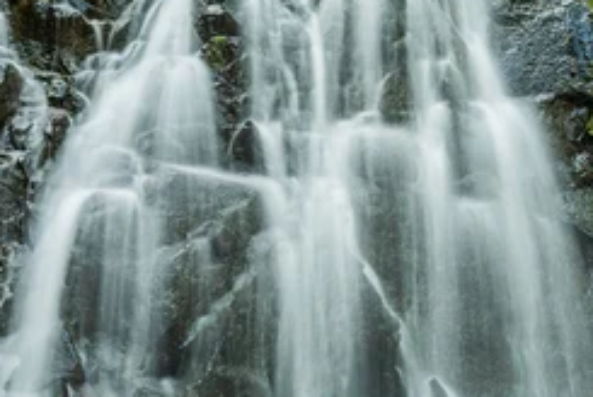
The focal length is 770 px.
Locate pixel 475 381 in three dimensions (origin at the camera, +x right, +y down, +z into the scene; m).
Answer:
(1.06, 1.10, 5.06)

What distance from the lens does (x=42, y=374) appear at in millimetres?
4303

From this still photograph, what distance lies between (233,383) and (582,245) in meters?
2.55

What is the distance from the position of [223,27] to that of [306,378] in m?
2.67

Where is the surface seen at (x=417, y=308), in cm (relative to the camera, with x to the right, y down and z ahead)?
(74, 69, 517)

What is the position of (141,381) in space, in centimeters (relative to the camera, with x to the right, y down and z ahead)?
(-91, 105, 448)

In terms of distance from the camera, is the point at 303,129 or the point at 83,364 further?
the point at 303,129

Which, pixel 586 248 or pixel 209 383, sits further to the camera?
pixel 586 248

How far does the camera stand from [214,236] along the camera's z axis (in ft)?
15.8

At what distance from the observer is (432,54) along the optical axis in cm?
613

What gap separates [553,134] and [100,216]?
10.7ft

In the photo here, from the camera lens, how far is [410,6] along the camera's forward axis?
632 centimetres

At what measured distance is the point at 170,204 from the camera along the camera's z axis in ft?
16.0

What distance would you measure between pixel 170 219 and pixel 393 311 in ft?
5.01

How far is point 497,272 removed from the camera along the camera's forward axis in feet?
17.5

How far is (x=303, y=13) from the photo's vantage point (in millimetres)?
6176

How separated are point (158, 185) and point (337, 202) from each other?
4.00 ft

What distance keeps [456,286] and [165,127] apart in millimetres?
2218

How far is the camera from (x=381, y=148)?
219 inches

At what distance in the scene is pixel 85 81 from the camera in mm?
5501

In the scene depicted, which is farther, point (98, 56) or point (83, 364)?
point (98, 56)
